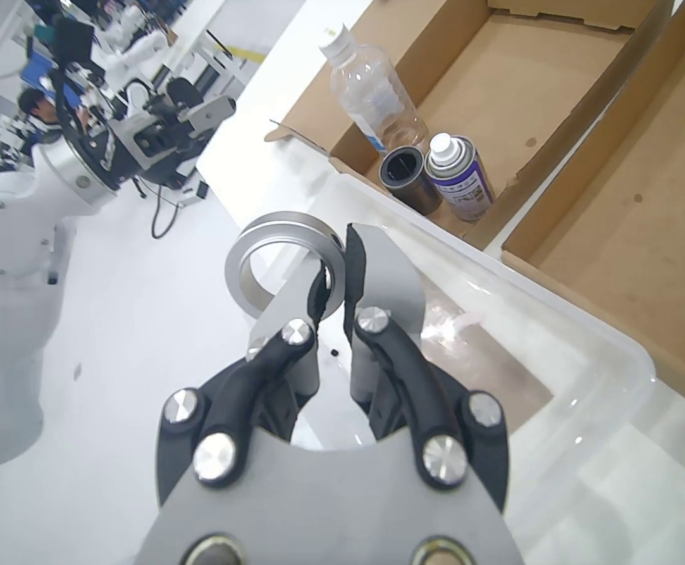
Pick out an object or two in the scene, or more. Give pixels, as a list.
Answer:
- silver metal ring [277,269]

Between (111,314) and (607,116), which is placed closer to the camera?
(607,116)

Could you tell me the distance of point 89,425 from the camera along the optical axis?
87.88 inches

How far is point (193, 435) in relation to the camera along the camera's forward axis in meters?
0.068

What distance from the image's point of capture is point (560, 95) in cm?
29.5

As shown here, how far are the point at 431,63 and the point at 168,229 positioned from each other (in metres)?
2.542

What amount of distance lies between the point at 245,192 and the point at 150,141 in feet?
1.016

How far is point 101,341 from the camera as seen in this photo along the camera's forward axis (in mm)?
2487

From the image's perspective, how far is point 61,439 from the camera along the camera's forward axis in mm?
2440

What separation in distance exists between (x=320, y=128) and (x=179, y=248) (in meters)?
2.120

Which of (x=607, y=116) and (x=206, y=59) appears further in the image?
(x=206, y=59)

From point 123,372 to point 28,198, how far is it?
95.04 inches

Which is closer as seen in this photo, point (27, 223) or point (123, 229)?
point (27, 223)

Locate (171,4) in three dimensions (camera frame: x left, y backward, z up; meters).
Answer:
(2.720, -4.126, 4.409)

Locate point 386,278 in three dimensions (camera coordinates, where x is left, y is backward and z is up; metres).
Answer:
(-0.015, -0.098, 0.001)

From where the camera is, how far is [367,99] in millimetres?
287

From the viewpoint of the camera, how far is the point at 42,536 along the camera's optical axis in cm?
222.8

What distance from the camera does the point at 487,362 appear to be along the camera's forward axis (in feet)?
0.933
